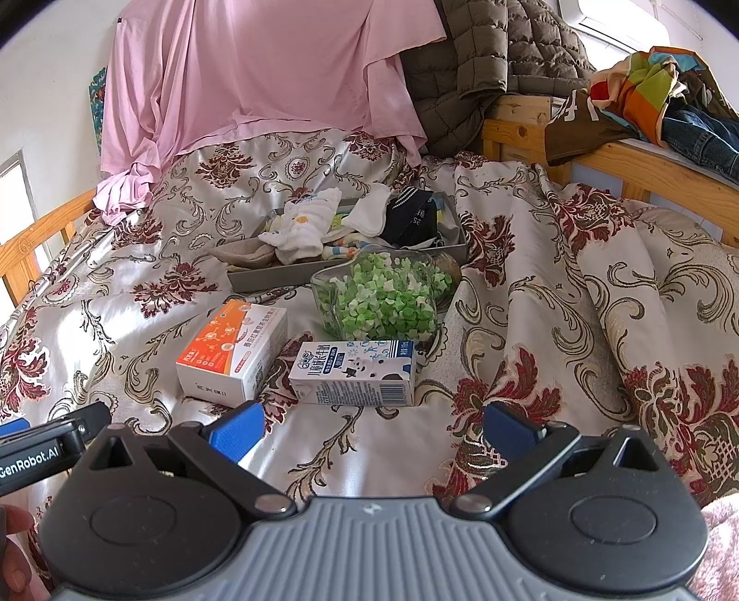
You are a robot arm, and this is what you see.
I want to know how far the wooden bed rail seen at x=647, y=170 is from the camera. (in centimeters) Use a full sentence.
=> The estimated depth of the wooden bed rail seen at x=647, y=170 from the camera is 34.2 cm.
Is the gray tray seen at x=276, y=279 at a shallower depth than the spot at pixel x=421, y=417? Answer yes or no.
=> No.
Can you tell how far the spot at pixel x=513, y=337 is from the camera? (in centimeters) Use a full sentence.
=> From the look of it, the spot at pixel x=513, y=337 is 28.0 cm from the camera.
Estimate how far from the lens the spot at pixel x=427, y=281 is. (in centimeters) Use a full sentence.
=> The range from the camera to the spot at pixel x=427, y=281 is 36.8 cm.
